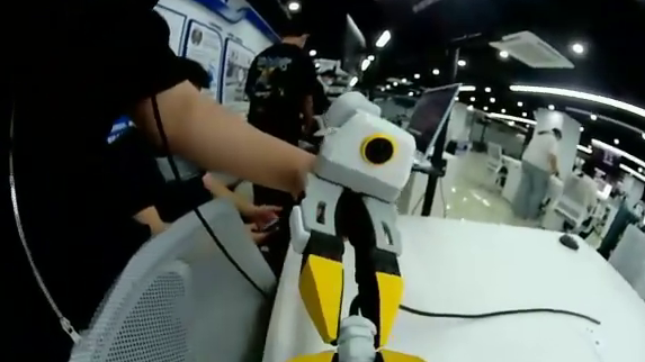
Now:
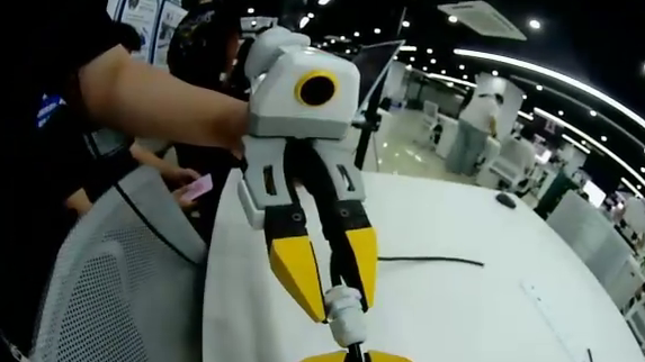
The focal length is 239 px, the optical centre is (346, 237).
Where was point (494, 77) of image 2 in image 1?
[551, 111]
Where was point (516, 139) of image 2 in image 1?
[578, 177]
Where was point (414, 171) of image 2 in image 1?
[482, 216]
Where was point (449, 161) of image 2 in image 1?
[515, 204]
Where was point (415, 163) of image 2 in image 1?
[483, 208]
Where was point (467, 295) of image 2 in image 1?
[526, 341]
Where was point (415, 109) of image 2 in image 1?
[480, 152]
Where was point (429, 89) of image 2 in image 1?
[492, 129]
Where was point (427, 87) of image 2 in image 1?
[489, 127]
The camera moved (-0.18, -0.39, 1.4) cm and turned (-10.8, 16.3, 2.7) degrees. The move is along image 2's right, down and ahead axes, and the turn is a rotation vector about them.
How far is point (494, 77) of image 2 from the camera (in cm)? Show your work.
Match in image 1: (551, 111)
Lens distortion: too large to triangulate
Estimated depth ≈ 391.6 cm
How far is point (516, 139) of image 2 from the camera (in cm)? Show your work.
Match in image 1: (578, 177)
Lens distortion: too large to triangulate
Estimated depth ≈ 235.6 cm
